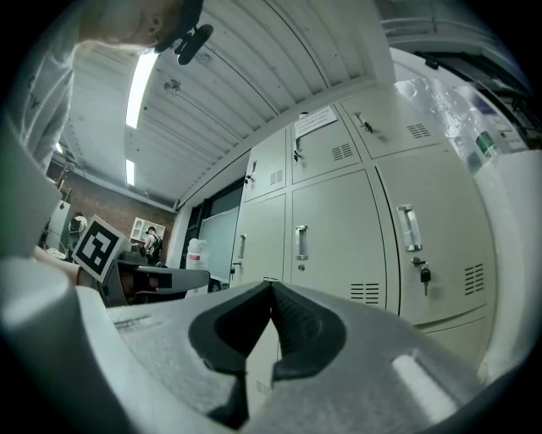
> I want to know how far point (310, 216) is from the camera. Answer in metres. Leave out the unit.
0.404
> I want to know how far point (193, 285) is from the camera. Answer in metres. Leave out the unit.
0.155
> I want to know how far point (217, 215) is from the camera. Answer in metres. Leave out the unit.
2.633
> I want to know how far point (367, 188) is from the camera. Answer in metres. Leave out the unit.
0.313
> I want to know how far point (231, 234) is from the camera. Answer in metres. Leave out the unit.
2.047
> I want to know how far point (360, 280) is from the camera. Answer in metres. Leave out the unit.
0.260
